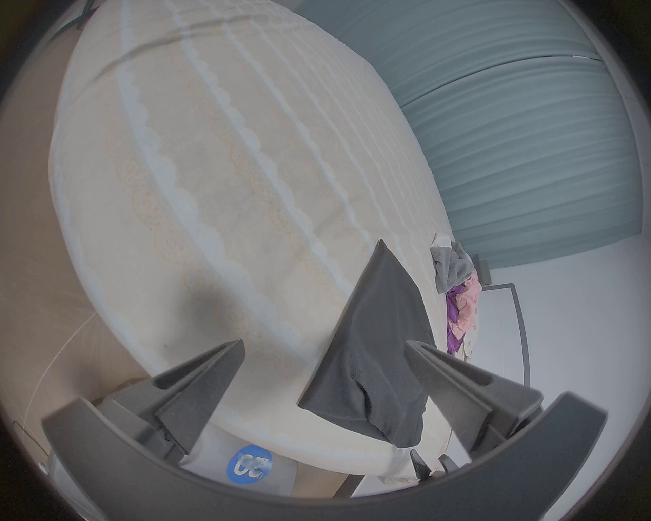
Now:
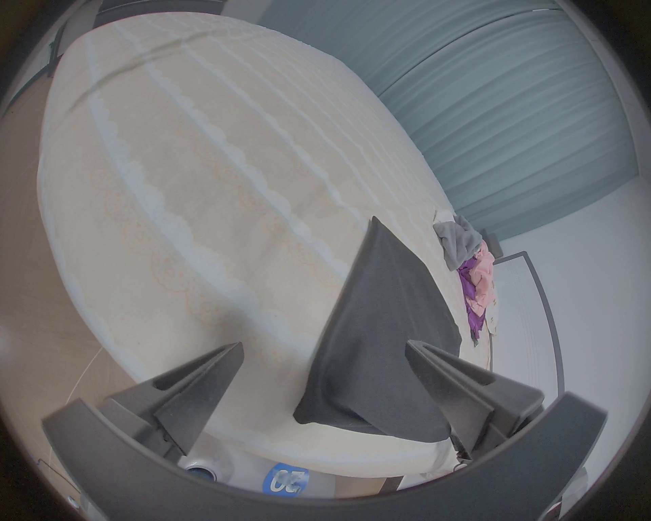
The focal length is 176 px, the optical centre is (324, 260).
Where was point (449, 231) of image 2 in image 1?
[444, 256]
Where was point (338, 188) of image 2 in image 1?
[355, 209]
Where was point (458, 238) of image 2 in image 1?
[452, 265]
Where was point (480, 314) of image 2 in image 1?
[459, 338]
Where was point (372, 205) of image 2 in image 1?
[381, 228]
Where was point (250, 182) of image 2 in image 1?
[280, 198]
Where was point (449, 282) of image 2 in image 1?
[435, 304]
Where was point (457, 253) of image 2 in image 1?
[448, 278]
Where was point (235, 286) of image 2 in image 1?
[259, 300]
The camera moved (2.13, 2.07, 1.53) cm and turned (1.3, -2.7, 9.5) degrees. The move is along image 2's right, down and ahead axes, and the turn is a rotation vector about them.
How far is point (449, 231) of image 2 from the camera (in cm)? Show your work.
Match in image 1: (444, 256)
Lens distortion: too large to triangulate
Depth by eye ≈ 42.7 cm
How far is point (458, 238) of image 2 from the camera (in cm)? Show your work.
Match in image 1: (452, 265)
Lens distortion: too large to triangulate
Depth by eye ≈ 42.3 cm
